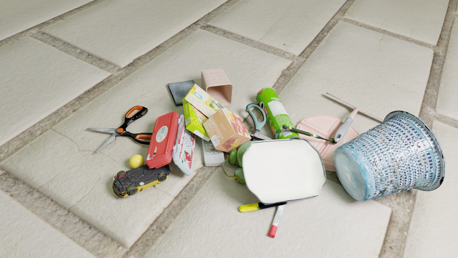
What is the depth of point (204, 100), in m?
1.007
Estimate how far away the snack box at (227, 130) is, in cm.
94.0
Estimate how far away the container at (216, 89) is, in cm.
111.7
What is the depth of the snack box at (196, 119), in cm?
98.8
